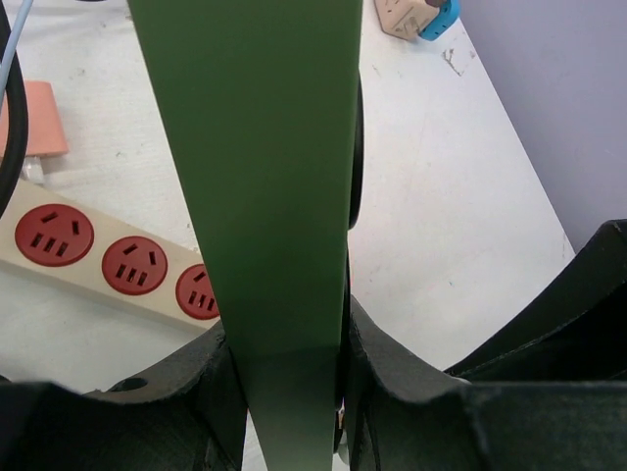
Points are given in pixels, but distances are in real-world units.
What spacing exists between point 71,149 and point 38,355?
13.4cm

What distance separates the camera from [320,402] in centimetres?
12.2

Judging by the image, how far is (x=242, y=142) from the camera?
66 millimetres

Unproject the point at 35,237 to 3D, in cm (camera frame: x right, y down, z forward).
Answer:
(-15.5, 0.0, 20.5)

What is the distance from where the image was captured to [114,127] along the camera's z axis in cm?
27.7

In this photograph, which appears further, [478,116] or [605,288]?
[478,116]

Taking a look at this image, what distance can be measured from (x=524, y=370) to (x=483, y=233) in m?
0.366

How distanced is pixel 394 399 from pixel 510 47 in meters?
0.740

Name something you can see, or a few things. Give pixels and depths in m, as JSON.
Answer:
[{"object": "green socket strip", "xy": [250, 147], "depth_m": 0.066}]

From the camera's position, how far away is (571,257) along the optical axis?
58.8 cm

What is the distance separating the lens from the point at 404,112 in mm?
468

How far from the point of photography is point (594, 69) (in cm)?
56.0

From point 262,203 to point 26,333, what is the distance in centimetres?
22.1

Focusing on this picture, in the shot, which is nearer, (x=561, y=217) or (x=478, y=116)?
(x=478, y=116)

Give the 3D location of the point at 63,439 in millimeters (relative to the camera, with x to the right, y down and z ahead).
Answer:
(-26, 20, 38)

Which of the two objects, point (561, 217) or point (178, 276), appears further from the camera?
point (561, 217)

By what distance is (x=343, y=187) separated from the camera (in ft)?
0.239

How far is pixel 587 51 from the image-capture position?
561mm
